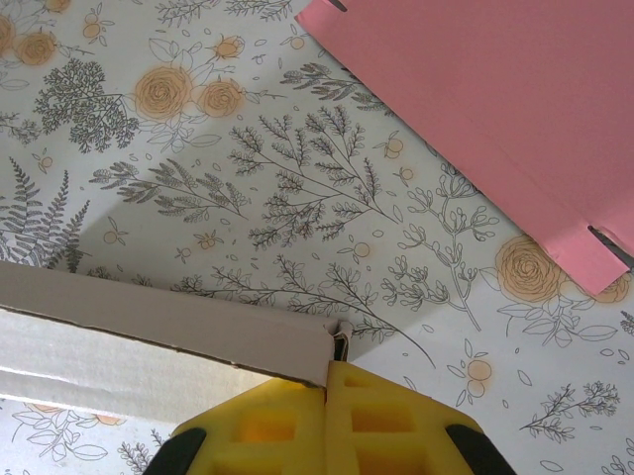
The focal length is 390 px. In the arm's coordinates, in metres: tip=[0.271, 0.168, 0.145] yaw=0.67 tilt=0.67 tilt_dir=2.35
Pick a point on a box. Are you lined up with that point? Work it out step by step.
Box: at (93, 345)
Spot straight below the gripper: (342, 350)
Error right in the picture ~ -0.057 m
Error up in the picture ~ 0.011 m
Picture right, in the arm's axes = (cos(yaw), sin(yaw)) = (cos(0.67), sin(0.67)) = (0.784, 0.621)
Picture up, in the arm's axes = (-sin(yaw), cos(yaw)) = (-0.621, 0.784)
Move = error right * picture right + error up * picture up = -0.057 * (0.784, 0.621) + 0.011 * (-0.621, 0.784) = (-0.052, -0.027) m
Goal = tip + move = (0.271, 0.168) + (-0.052, -0.027) = (0.219, 0.141) m
Distance to move = sqrt((-0.052)**2 + (-0.027)**2) = 0.059 m
Lined up (within 0.02 m)? 0.059 >= 0.02, so no
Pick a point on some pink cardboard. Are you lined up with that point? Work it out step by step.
Pink cardboard: at (516, 88)
Spot straight below the gripper: (342, 350)
Error right in the picture ~ 0.107 m
Error up in the picture ~ 0.148 m
Picture right, in the arm's axes = (cos(yaw), sin(yaw)) = (cos(0.67), sin(0.67)) = (0.784, 0.621)
Picture up, in the arm's axes = (-sin(yaw), cos(yaw)) = (-0.621, 0.784)
Move = error right * picture right + error up * picture up = 0.107 * (0.784, 0.621) + 0.148 * (-0.621, 0.784) = (-0.008, 0.182) m
Goal = tip + move = (0.271, 0.168) + (-0.008, 0.182) = (0.263, 0.350) m
Distance to move = sqrt((-0.008)**2 + 0.182**2) = 0.182 m
Lined up (within 0.02 m)? 0.182 >= 0.02, so no
